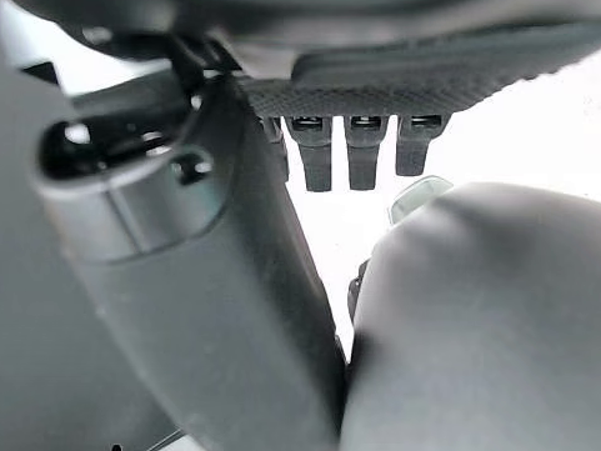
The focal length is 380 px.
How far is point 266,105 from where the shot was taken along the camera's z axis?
3.26 inches

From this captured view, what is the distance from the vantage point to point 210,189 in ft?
0.183

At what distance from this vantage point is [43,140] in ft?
0.201

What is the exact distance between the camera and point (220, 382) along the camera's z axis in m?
0.070

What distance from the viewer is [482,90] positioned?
6.7cm

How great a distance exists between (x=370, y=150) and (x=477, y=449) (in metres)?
0.097

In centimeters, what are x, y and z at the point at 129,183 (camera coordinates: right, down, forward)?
(-2.3, -0.6, 5.3)

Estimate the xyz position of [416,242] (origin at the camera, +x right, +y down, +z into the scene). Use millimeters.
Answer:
(33, 5, 103)

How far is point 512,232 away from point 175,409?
0.086 metres

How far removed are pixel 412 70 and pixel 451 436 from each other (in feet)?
0.211

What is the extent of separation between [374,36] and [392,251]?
0.211 ft

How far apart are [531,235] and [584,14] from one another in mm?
53

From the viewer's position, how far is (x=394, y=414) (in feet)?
0.244

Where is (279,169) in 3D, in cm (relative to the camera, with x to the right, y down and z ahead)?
(-0.4, -1.1, 7.1)

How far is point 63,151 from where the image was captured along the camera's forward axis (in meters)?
0.060

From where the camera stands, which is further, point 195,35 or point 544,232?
point 544,232

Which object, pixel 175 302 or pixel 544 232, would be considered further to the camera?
pixel 544 232

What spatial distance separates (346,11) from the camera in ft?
0.160

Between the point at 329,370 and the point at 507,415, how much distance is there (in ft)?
0.113

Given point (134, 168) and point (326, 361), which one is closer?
point (134, 168)

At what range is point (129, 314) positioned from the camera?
63 mm
